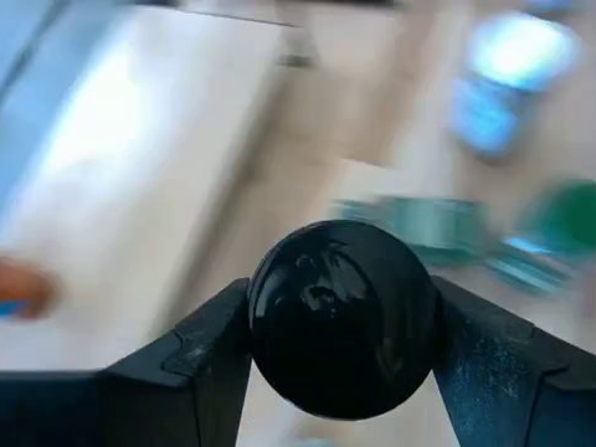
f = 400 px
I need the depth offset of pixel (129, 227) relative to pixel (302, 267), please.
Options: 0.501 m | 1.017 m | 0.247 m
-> 0.247 m
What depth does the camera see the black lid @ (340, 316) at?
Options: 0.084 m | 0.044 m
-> 0.084 m
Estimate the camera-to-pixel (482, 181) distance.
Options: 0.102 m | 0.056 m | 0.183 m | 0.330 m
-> 0.330 m
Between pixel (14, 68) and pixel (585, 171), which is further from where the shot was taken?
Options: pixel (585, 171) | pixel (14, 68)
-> pixel (14, 68)
